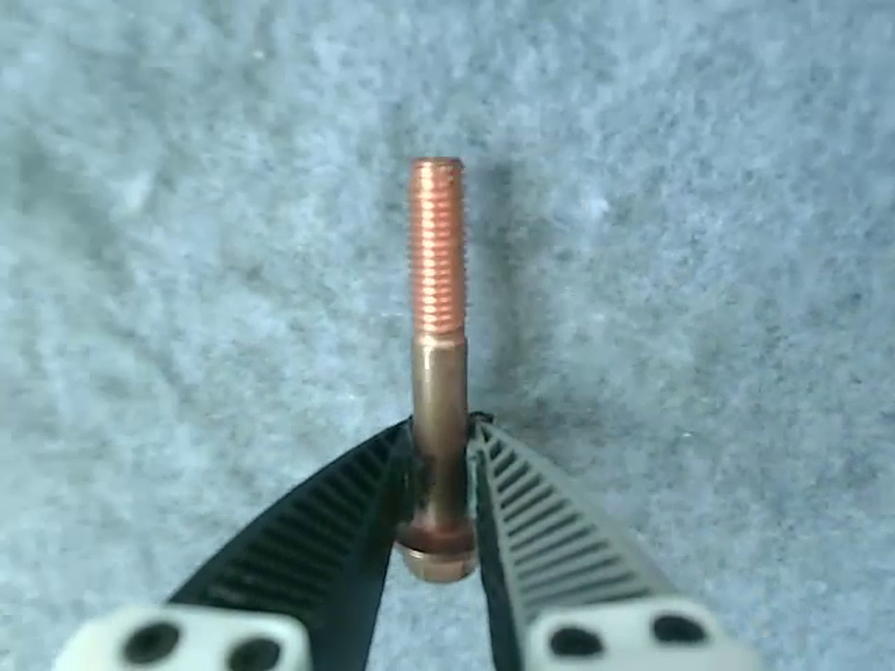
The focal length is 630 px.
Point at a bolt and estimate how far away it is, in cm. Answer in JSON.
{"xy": [435, 320], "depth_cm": 10.9}
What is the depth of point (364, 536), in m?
0.098
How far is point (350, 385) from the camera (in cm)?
13.1
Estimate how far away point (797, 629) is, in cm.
16.1
